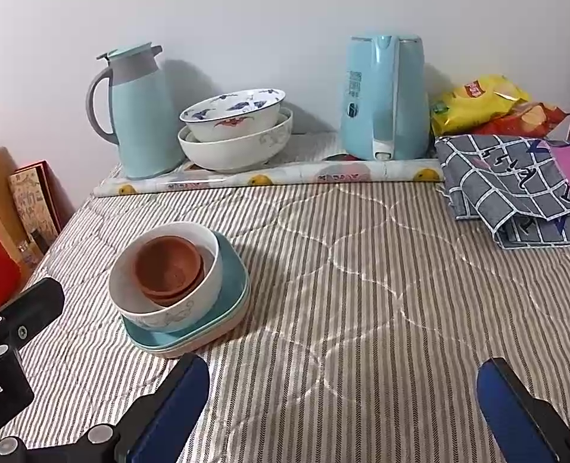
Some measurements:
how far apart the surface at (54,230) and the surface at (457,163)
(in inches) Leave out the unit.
38.1

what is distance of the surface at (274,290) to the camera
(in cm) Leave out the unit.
39.6

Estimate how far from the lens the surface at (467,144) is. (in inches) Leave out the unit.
18.0

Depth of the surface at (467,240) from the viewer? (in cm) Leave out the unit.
40.8

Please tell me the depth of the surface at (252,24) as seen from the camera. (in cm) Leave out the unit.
58.8

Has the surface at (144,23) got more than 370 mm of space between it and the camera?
yes

